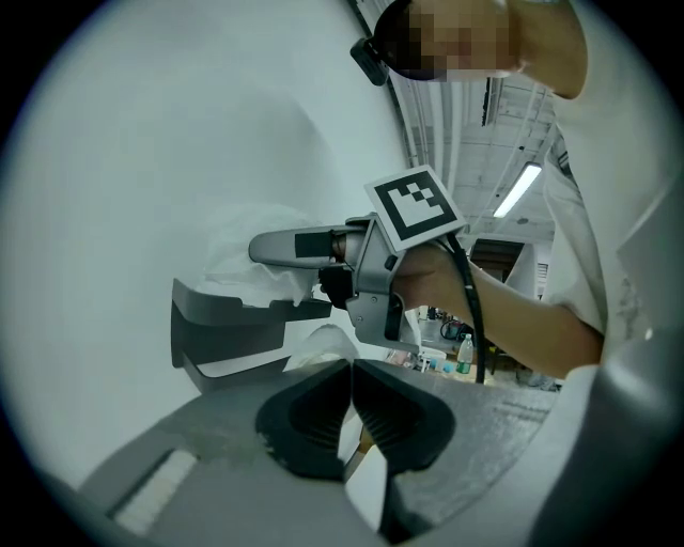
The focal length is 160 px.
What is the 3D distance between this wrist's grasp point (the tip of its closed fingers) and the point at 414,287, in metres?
0.077

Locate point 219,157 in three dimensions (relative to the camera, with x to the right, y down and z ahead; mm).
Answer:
(-153, -141, 142)

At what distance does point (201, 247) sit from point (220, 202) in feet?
0.192

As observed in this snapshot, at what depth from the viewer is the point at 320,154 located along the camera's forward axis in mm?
299

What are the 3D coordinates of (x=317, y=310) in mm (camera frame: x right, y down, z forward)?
(-35, 48, 202)

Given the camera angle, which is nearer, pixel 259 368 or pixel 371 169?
pixel 259 368

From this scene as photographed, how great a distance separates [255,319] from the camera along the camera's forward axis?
0.125 metres

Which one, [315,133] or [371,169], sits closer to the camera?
[315,133]

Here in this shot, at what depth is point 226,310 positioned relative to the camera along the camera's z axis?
0.331 ft

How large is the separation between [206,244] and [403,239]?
20.6cm

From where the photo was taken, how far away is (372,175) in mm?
554

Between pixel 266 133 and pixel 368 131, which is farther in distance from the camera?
pixel 368 131

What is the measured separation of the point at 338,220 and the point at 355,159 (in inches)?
8.91

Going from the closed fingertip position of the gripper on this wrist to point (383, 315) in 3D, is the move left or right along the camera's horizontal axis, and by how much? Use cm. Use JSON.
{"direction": "right", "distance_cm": 2.5}

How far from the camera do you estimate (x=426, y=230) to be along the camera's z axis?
0.360 feet

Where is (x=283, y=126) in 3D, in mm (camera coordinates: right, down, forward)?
(-105, -248, 209)

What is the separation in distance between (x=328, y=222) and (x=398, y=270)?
0.254 m

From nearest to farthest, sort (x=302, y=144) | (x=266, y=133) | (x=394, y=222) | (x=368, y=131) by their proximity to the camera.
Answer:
(x=394, y=222), (x=266, y=133), (x=302, y=144), (x=368, y=131)

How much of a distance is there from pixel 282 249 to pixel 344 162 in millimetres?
362

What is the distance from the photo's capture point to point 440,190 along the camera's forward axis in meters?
0.114

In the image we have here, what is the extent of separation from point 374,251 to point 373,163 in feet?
1.981

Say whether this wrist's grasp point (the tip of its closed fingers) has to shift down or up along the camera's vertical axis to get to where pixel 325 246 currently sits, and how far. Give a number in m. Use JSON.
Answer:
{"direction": "up", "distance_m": 0.076}

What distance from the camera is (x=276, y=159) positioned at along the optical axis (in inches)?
8.40

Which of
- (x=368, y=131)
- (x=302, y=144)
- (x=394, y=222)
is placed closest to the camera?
(x=394, y=222)

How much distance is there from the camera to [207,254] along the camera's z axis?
0.493 ft

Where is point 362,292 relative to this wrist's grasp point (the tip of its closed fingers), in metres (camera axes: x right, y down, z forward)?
(0.007, -0.037, 0.027)

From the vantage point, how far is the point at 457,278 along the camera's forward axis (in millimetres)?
131
